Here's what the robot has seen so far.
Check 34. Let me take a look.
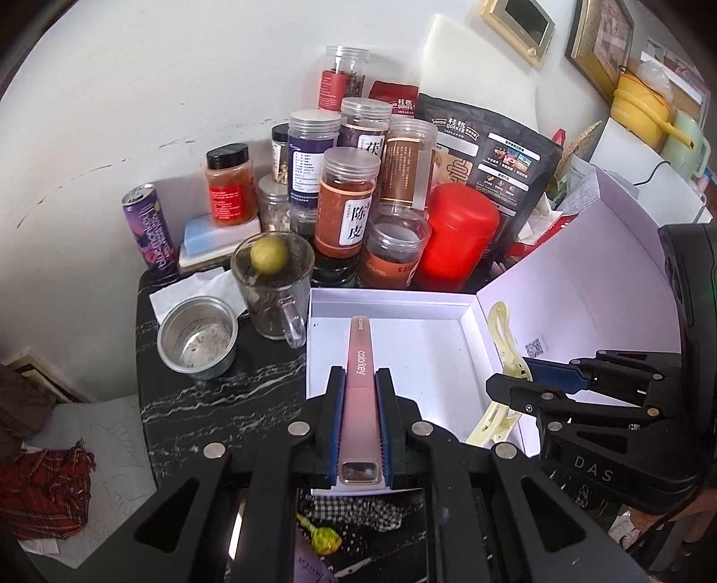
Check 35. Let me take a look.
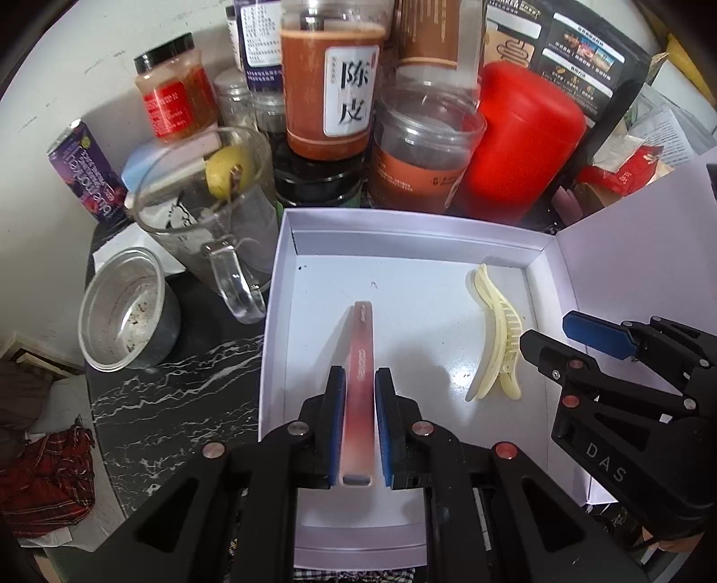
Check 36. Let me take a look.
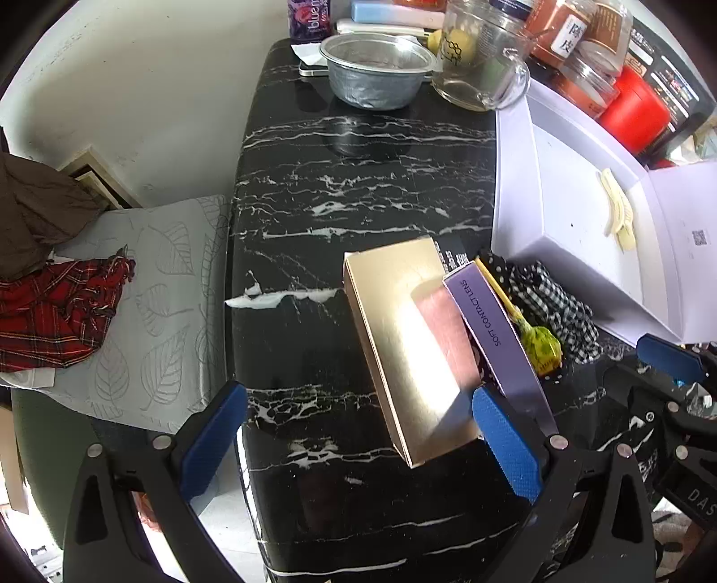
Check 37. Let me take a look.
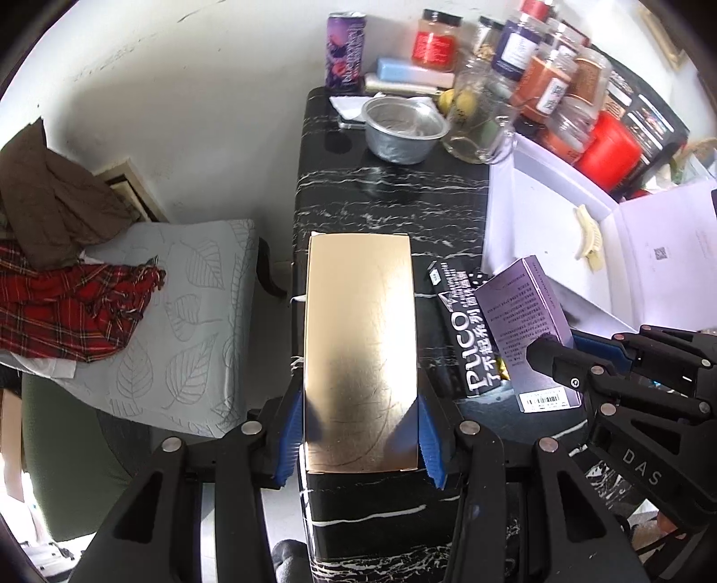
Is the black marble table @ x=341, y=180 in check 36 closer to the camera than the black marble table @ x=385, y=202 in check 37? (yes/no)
yes

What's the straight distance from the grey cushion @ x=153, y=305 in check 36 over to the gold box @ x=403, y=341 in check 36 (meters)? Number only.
0.510

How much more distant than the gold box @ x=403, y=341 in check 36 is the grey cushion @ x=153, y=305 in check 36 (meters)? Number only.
0.307

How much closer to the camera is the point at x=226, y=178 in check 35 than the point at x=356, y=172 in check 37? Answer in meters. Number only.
0.083

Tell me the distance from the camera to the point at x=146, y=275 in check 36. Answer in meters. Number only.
0.429

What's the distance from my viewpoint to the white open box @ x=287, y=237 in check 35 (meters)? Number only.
0.181

